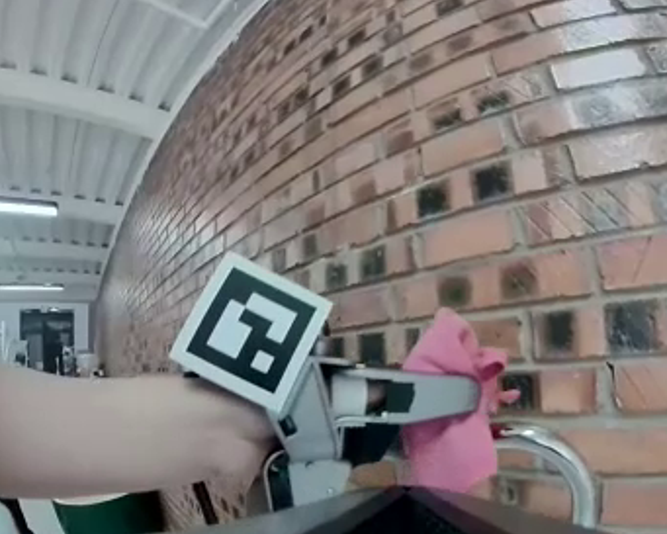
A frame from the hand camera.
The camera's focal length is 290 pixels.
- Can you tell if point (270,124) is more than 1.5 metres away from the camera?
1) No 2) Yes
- 1
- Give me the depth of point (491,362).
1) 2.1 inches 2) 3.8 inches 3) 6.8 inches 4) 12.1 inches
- 3
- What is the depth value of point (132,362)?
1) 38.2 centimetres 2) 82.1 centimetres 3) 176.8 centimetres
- 3
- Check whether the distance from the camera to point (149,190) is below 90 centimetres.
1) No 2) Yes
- 1
